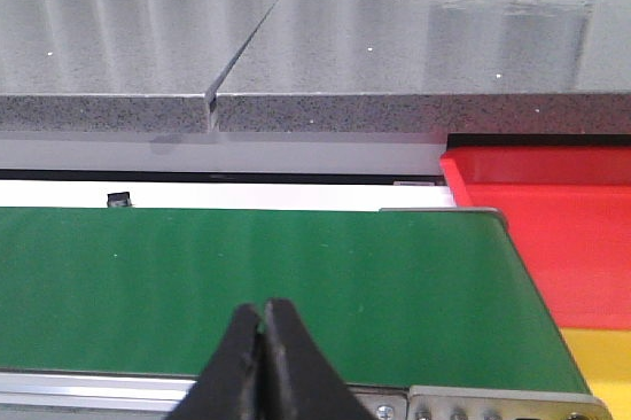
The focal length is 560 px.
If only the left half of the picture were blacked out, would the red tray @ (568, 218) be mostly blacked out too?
No
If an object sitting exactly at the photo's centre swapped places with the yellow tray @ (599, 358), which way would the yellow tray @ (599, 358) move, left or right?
Left
